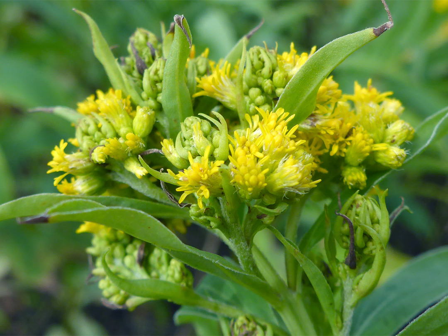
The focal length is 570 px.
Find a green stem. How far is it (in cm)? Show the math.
Pixel: (293, 239)
Endpoints: (290, 288), (303, 196)
Size in pixels = sqrt((303 - 290)**2 + (288 - 196)**2) = 93 px
Real size ~ 1.7 cm
Distance = focal length * real size / size in pixels = 570 * 1.7 / 93 = 10.4 cm
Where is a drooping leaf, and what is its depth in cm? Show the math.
Pixel: (166, 242)
Endpoints: (39, 215), (277, 298)
Size in pixels = sqrt((277 - 39)**2 + (298 - 215)**2) = 252 px
Real size ~ 3.8 cm
Distance = focal length * real size / size in pixels = 570 * 3.8 / 252 = 8.6 cm
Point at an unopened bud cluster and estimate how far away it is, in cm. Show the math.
Pixel: (130, 261)
Endpoints: (78, 231), (191, 283)
Size in pixels = sqrt((191 - 78)**2 + (283 - 231)**2) = 124 px
Real size ~ 2.3 cm
Distance = focal length * real size / size in pixels = 570 * 2.3 / 124 = 10.6 cm
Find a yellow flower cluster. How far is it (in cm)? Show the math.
Pixel: (356, 130)
Endpoints: (311, 115), (405, 152)
Size in pixels = sqrt((405 - 311)**2 + (152 - 115)**2) = 101 px
Real size ~ 1.7 cm
Distance = focal length * real size / size in pixels = 570 * 1.7 / 101 = 9.6 cm
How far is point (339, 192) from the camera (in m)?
0.103
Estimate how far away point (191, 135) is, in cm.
8.6
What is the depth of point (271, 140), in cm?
8.2
